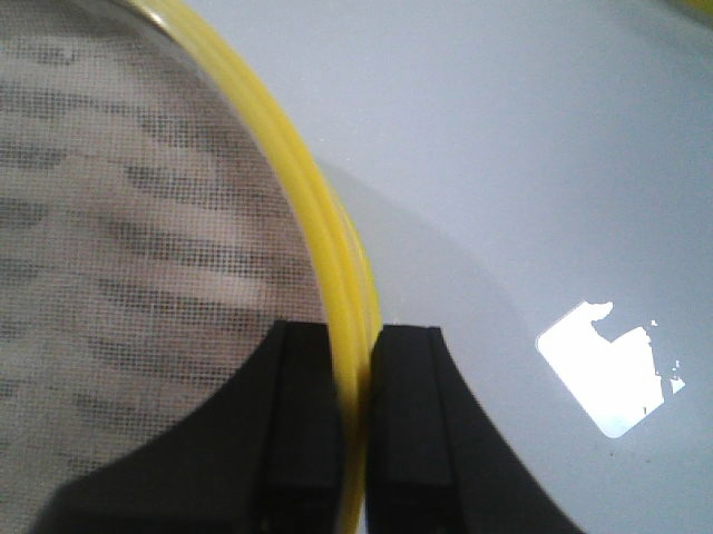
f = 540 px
What's the distance from my viewpoint to the spot at (611, 131)?
Somewhere near 24.4 cm.

What's the distance from my viewpoint to the spot at (269, 451)?
Somewhere near 7.5 cm.

What's the distance from my viewpoint to the spot at (588, 404)?
Somewhere near 23.2 cm.

What's the distance from my viewpoint to the spot at (431, 23)?
Somewhere near 25.1 cm.

What's the distance from my viewpoint to the spot at (526, 33)?
Somewhere near 25.0 cm.

What's the distance from my viewpoint to the spot at (274, 235)?
Somewhere near 14.1 cm.

